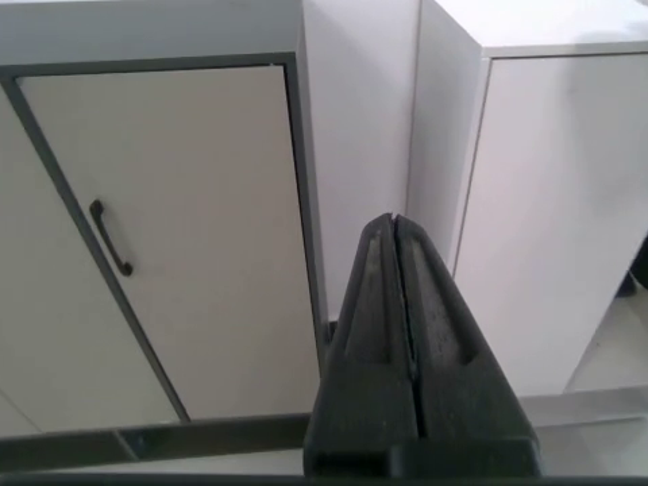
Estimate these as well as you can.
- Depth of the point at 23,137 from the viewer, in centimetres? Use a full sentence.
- The range from the camera to the point at 23,137 is 30.4 centimetres.
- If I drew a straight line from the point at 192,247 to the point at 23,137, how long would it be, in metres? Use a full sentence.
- Measured point to point, the point at 192,247 and the point at 23,137 are 0.133 metres apart.
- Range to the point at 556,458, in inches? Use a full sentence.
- From the viewpoint of this photo, the point at 556,458 is 22.8 inches away.
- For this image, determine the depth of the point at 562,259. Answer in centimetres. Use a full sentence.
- Looking through the camera, the point at 562,259 is about 38.1 centimetres away.
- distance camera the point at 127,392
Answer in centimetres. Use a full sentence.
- The z-distance from the camera to the point at 127,392 is 50.0 centimetres.
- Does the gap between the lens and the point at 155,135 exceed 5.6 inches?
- Yep
